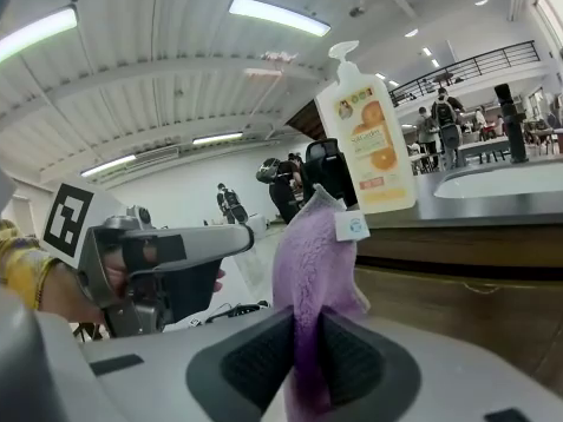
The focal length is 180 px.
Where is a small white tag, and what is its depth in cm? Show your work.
Pixel: (352, 226)
Endpoints: (335, 227), (366, 224)
Size in the image = √((366 - 335)² + (227 - 224)²) = 31 px
Actual size ≈ 2.0 cm
Distance from the camera = focal length · actual size / size in the image = 180 · 2.0 / 31 = 11.6 cm
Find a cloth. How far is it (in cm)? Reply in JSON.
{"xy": [312, 270], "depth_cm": 10.3}
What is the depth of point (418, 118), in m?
3.625
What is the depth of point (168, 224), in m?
3.749
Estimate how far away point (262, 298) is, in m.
1.587
